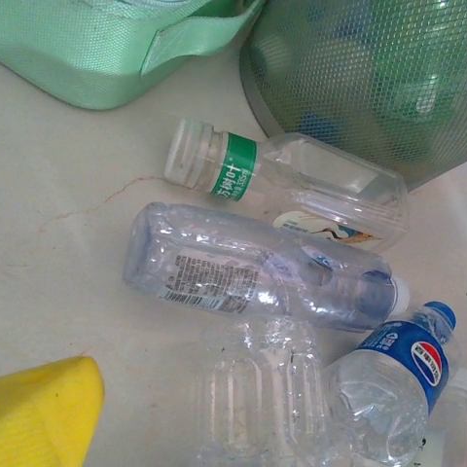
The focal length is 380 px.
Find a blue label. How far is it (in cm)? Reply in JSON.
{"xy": [403, 341], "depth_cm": 22.9}
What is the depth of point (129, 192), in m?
0.224
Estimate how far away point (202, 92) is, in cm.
28.9
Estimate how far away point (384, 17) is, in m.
0.213
